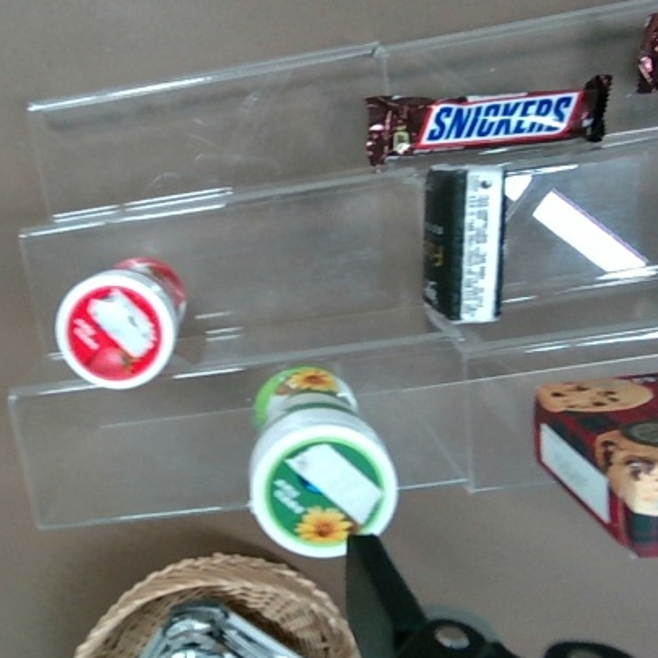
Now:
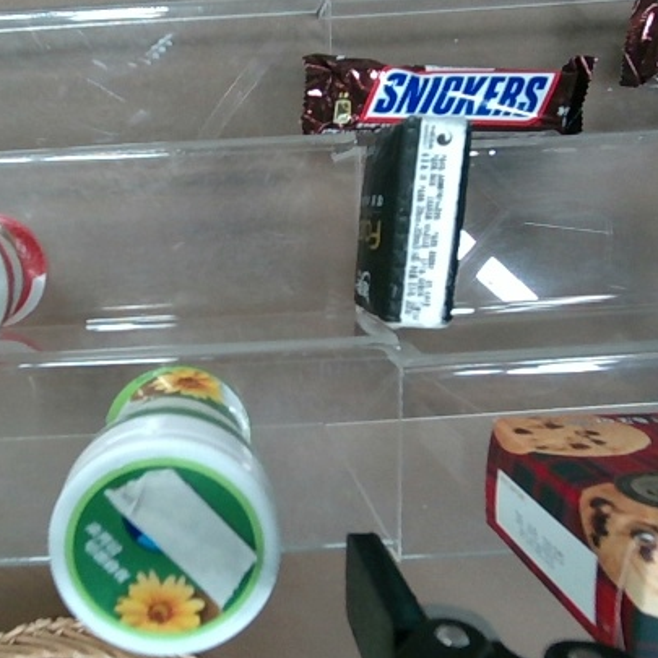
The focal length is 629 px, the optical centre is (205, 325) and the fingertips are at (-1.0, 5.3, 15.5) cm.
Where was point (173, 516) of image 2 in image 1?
[329, 472]
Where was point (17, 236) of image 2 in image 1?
[164, 275]
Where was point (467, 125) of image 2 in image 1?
[503, 169]
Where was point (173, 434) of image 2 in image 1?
[322, 422]
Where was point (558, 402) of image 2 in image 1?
[587, 369]
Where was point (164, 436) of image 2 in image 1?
[318, 423]
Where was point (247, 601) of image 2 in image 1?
[378, 521]
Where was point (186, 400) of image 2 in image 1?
[318, 394]
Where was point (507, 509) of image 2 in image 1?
[549, 451]
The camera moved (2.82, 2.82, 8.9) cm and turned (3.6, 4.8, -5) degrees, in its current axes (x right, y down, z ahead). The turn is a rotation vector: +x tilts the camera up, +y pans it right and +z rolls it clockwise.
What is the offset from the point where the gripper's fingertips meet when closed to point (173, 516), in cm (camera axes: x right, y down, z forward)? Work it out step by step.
In image 1: (329, 472)
Lens distortion: small
Corrected for the turn = (329, 472) rotated by (-3.6, -4.8, 5) degrees = (262, 520)
Shift in x = 262 - 173 = 89 px
Pixels from centre = 262 - 205 = 57 px
Depth = (focal length · move right - pixels from centre · move ahead) / shift = (629 · 2.82 - 57 · 8.9) / 89 = (1773.78 - 507.3) / 89 = 1266.48 / 89 = 14.2 cm
Right of the camera = (x - centre x) · depth / focal length = (173 - 205) · 14.2 / 629 = -0.7 cm
Down from the camera = (y - centre y) · depth / focal length = (516 - 325) · 14.2 / 629 = 4.3 cm
Offset = (right, down, depth) - fingertips = (-0.7, 4.3, 14.2) - (-1.0, 5.3, 15.5) = (0.3, -1.0, -1.3) cm
Between the fingers? maybe
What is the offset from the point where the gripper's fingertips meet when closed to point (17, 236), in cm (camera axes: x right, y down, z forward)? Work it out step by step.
In image 1: (164, 275)
Lens distortion: small
Corrected for the turn = (164, 275) rotated by (-3.6, -4.8, 5) degrees = (114, 309)
Shift in x = 114 - 17 = 97 px
Pixels from centre = 114 - 205 = -91 px
Depth = (focal length · move right - pixels from centre · move ahead) / shift = (629 · 2.82 - (-91) · 8.9) / 97 = (1773.78 - (-809.9)) / 97 = 2583.68 / 97 = 26.6 cm
Right of the camera = (x - centre x) · depth / focal length = (17 - 205) · 26.6 / 629 = -8.0 cm
Down from the camera = (y - centre y) · depth / focal length = (236 - 325) · 26.6 / 629 = -3.8 cm
Offset = (right, down, depth) - fingertips = (-8.0, -3.8, 26.6) - (-1.0, 5.3, 15.5) = (-7.0, -9.1, 11.1) cm
Between the fingers? no
